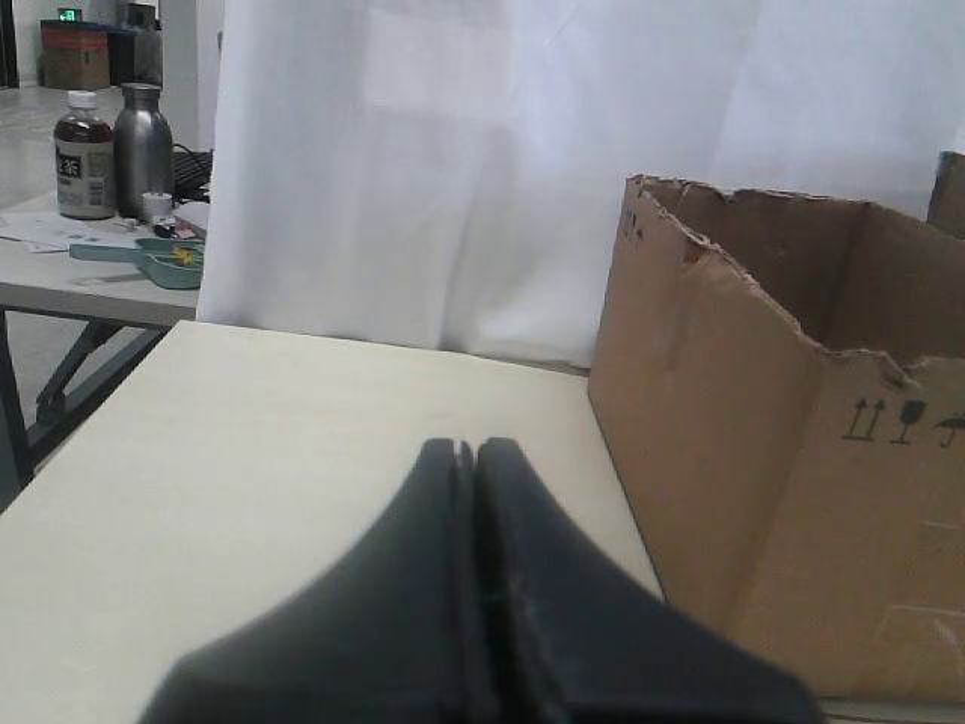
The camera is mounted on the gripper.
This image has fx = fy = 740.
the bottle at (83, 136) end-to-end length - 6.8 inches
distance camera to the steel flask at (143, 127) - 44.1 inches
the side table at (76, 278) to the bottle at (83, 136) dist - 10.6 inches
